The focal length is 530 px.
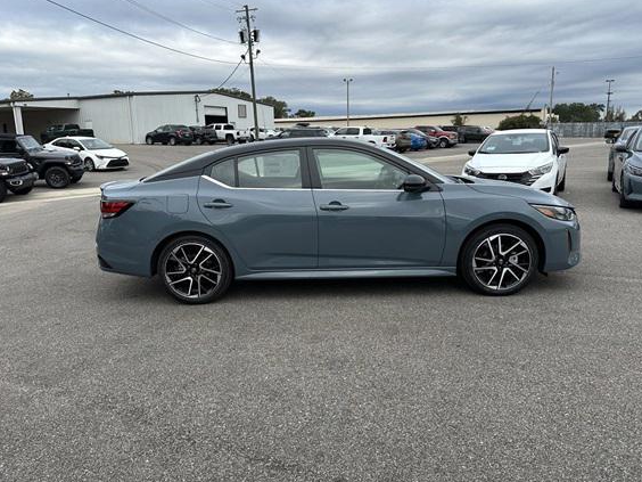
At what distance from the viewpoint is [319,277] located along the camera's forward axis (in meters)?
5.14

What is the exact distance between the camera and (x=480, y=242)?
5.06 metres

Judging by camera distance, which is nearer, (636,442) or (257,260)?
(636,442)

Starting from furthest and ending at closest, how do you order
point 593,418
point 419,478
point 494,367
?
point 494,367
point 593,418
point 419,478

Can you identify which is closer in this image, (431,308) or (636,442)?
(636,442)

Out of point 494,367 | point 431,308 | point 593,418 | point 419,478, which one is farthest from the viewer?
point 431,308

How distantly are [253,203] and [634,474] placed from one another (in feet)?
11.8

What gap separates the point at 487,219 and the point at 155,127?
165 ft

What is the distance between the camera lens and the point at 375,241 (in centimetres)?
503

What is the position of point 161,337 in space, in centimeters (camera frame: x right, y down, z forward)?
(-132, 80, 435)

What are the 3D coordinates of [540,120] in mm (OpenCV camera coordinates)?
(30794, -16952, 74498)

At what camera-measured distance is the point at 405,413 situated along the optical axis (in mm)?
3106

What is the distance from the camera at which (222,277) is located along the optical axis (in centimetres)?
510

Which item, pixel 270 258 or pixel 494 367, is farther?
pixel 270 258

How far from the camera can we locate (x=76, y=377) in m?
3.68

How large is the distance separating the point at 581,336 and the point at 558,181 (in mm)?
8093

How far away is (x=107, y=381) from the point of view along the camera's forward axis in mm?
3611

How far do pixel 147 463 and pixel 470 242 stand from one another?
3528 mm

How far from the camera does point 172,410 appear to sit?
3208 millimetres

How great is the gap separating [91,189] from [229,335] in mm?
15389

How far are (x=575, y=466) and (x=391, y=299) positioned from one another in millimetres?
2636

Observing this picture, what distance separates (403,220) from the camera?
5.00 m

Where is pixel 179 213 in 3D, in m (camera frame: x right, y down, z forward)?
(-1.34, -0.26, 5.01)
